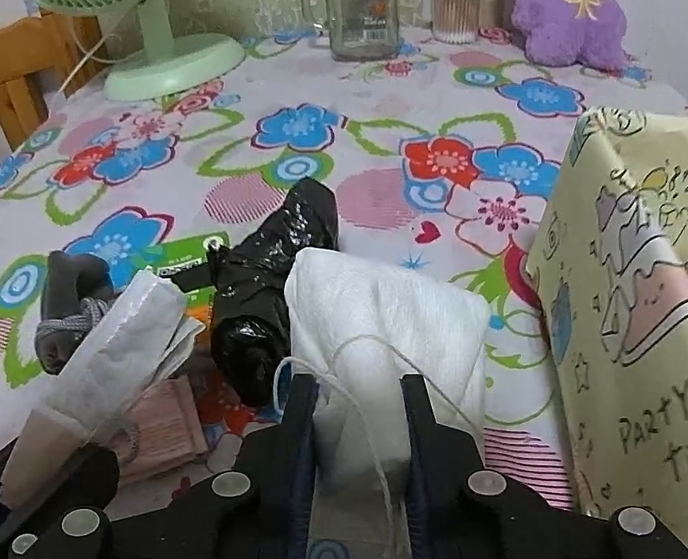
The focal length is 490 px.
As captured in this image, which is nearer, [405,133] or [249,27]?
[405,133]

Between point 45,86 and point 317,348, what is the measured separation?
747mm

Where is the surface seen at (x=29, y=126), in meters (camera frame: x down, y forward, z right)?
(-0.243, 0.643, -0.509)

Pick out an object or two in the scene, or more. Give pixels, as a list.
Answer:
- black plastic bag (274, 271)
- white fabric pouch (385, 315)

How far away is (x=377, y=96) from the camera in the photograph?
40.8cm

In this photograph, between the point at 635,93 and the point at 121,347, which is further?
the point at 635,93

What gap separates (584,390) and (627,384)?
3.1cm

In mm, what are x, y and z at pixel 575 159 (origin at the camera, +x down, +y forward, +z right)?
(-42, 156, 82)

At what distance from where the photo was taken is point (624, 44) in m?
0.554

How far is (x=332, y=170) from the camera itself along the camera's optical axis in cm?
32.2

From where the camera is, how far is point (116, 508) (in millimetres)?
165

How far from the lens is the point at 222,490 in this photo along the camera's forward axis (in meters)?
0.077

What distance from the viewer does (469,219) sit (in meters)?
0.274

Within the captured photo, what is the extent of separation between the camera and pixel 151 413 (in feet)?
0.616

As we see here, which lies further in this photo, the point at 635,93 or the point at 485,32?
the point at 485,32

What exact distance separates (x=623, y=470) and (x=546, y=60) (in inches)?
18.09

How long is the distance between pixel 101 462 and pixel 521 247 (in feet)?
0.731

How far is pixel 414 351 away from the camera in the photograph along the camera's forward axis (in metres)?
0.139
